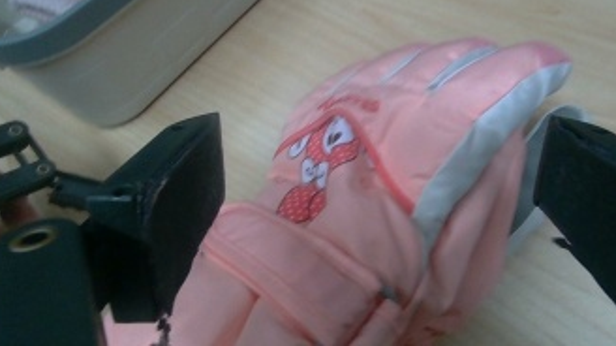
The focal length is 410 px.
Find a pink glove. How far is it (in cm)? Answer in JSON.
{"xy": [355, 260], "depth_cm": 12.1}
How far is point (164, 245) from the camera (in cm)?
6.9
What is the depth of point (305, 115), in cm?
17.7
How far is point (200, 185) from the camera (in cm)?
8.4
